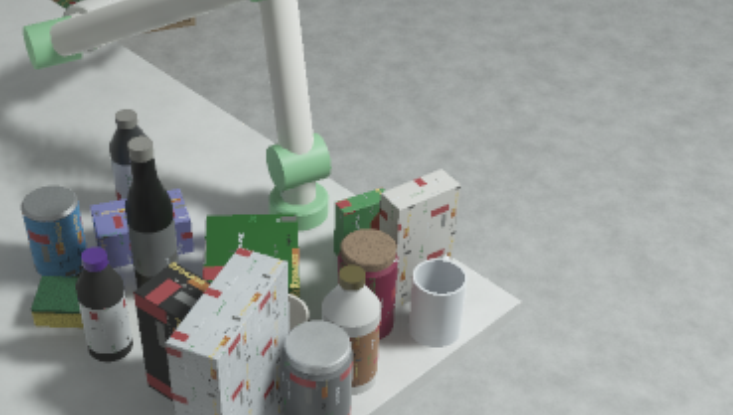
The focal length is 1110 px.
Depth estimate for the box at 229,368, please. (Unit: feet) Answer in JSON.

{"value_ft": 3.7}

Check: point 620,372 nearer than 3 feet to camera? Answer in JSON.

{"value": false}

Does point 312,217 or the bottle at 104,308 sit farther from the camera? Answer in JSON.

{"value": "point 312,217"}

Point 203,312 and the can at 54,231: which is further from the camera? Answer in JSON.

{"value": "can at 54,231"}

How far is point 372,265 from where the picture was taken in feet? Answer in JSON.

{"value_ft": 4.4}

